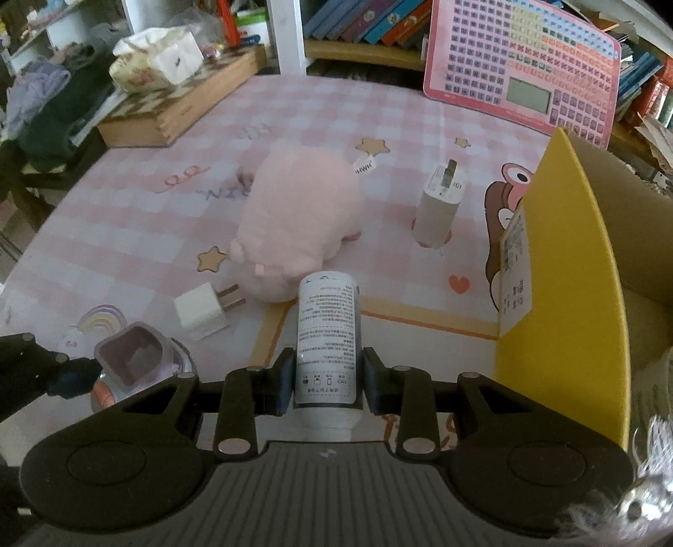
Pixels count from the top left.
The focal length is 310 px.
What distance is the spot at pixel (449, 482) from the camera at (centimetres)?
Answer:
4.4 centimetres
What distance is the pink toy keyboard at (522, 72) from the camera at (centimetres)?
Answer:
30.6 centimetres
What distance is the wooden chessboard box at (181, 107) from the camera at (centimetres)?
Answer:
32.9 centimetres
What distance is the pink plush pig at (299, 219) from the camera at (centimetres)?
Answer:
17.5 centimetres
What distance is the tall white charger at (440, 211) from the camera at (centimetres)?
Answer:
20.4 centimetres
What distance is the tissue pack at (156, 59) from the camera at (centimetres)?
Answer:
29.6 centimetres
